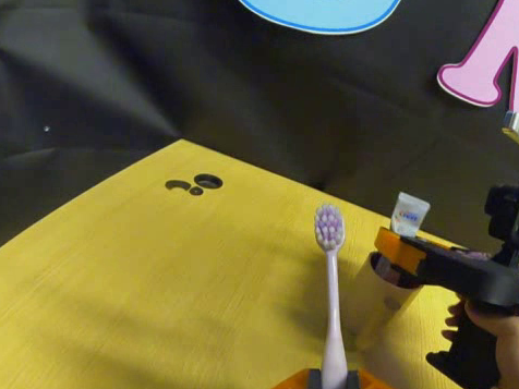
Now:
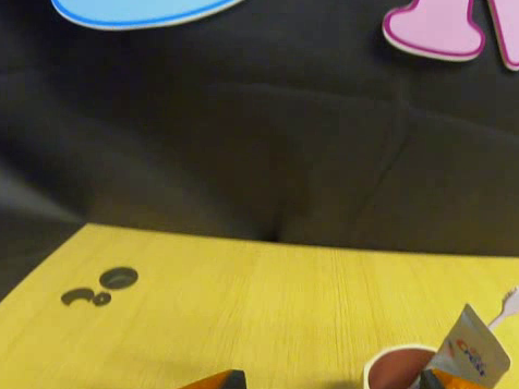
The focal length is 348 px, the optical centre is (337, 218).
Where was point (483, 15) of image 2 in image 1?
[505, 80]
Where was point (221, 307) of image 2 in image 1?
[276, 217]
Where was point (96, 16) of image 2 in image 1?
[261, 8]
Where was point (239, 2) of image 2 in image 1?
[357, 32]
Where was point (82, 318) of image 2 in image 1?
[180, 200]
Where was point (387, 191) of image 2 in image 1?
[406, 176]
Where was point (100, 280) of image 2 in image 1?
[194, 179]
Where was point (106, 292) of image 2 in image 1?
[199, 188]
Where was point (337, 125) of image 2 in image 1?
[389, 125]
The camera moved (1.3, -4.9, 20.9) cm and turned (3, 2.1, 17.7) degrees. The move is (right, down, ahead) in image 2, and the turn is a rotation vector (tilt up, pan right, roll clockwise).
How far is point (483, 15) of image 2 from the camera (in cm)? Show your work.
Same point in image 1: (505, 80)
Lens distortion: too large to triangulate
Estimated depth ≈ 29.6 cm
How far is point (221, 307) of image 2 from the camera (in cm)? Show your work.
Same point in image 1: (276, 217)
Lens distortion: too large to triangulate
Estimated depth ≈ 35.7 cm
